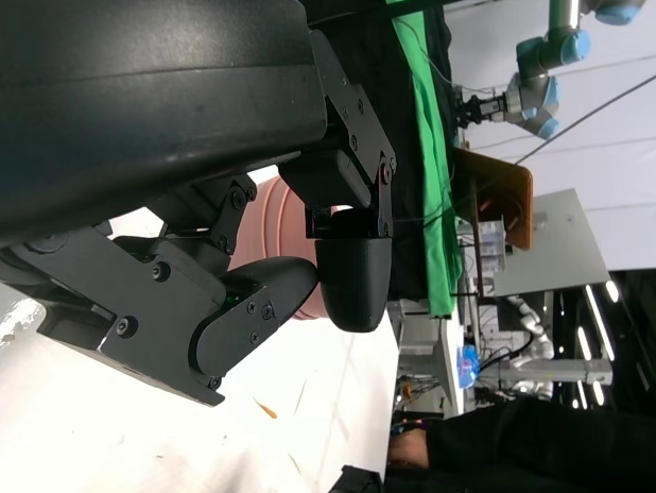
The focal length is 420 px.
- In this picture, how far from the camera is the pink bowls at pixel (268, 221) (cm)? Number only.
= 29.3
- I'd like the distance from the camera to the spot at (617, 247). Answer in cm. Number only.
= 235.4
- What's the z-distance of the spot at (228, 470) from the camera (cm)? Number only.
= 31.4
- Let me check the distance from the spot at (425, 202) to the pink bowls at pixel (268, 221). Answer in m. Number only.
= 0.780
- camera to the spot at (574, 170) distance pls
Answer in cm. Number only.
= 215.1
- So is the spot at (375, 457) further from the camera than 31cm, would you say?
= Yes
